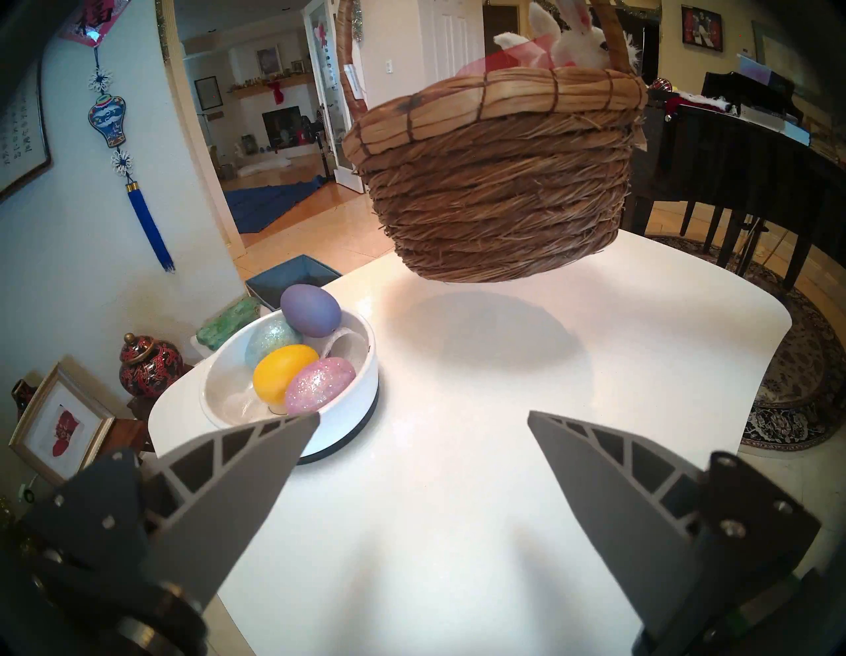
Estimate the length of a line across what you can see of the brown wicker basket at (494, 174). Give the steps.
Actual size: about 11.8 cm
Edges: (482, 75), (537, 272)
Size in pixels = sqrt((537 - 482)^2 + (272 - 75)^2) = 205 px
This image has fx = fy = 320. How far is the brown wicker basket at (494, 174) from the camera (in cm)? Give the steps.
Distance = focal length * actual size / size in pixels = 320 * 11.8 / 205 = 18.4 cm
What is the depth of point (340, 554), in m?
0.179
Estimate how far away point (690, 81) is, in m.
1.948
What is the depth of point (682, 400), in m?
0.235
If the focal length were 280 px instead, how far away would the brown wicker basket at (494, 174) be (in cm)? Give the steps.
Distance = focal length * actual size / size in pixels = 280 * 11.8 / 205 = 16.1 cm
